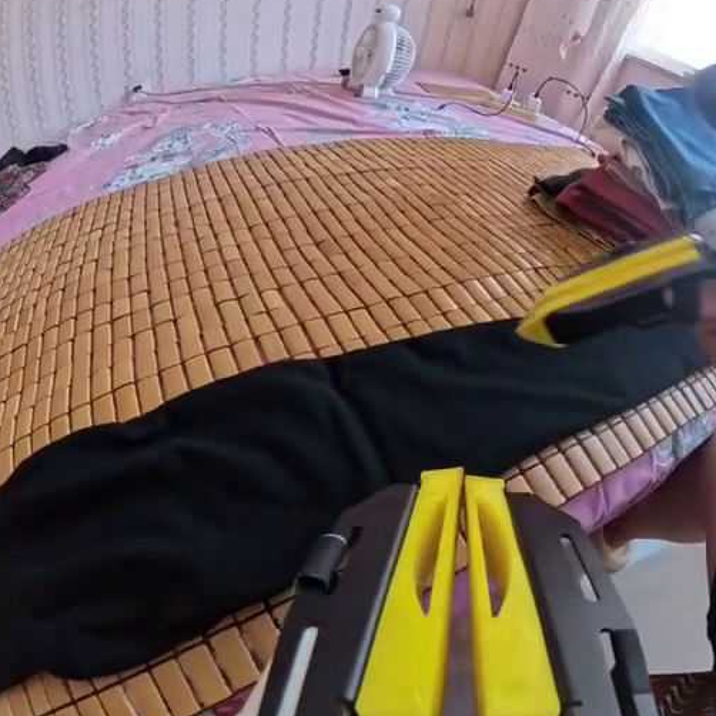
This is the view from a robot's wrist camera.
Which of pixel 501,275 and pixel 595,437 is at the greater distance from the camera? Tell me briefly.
Depth comparison of pixel 501,275 and pixel 595,437: the farther is pixel 501,275.

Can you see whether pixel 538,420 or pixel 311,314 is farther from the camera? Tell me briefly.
Of pixel 538,420 and pixel 311,314, the one farther from the camera is pixel 311,314.

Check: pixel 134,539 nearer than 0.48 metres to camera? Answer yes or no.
yes

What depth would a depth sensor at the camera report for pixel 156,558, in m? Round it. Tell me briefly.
Measured from the camera, pixel 156,558 is 0.24 metres away.

